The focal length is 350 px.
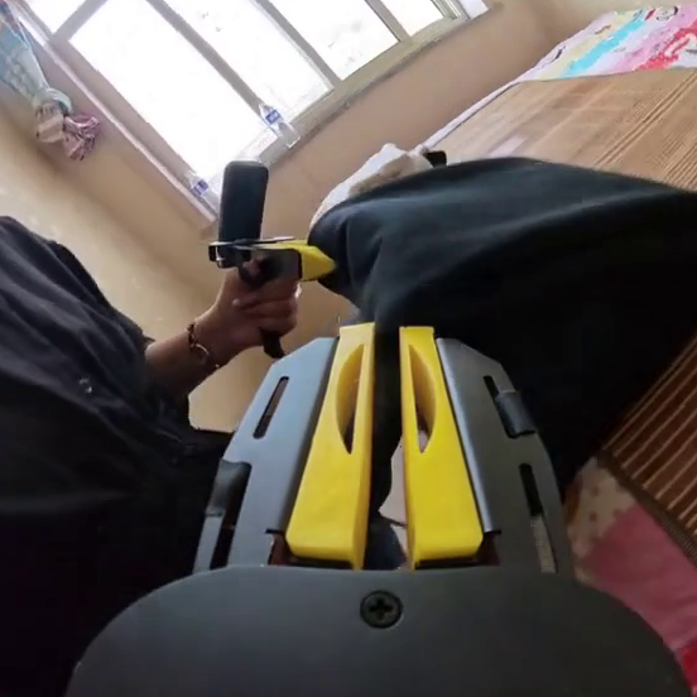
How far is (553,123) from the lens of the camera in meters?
0.683

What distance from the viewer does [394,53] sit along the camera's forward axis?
5.094 feet

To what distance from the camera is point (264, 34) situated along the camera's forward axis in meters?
1.450

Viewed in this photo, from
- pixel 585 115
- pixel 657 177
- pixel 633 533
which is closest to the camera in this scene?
pixel 633 533

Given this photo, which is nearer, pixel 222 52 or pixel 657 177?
pixel 657 177

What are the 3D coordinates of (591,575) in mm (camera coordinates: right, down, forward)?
(197, 193, 215)

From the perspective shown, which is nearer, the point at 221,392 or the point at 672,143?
the point at 672,143

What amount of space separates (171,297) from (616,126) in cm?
183.1

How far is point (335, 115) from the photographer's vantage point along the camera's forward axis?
1.554 metres

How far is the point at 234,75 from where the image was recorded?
59.89 inches

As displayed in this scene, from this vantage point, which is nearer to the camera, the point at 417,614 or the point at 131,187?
the point at 417,614

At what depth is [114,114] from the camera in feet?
4.777

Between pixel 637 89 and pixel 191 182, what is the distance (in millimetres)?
1943

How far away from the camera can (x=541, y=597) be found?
4.3cm

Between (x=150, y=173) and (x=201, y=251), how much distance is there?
19.43 inches

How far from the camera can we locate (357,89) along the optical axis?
4.949 feet

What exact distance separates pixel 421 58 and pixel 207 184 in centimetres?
130.7

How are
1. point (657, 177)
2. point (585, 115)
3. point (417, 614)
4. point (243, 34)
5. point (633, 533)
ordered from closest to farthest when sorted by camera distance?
point (417, 614), point (633, 533), point (657, 177), point (585, 115), point (243, 34)

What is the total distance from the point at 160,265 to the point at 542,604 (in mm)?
2027

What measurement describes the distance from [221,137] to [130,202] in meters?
0.597

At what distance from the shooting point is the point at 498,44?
140.0 centimetres

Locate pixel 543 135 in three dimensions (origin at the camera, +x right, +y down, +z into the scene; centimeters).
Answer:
(46.3, -51.7, 68.0)

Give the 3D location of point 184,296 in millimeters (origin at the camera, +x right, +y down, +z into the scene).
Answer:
(-858, -267, 1742)
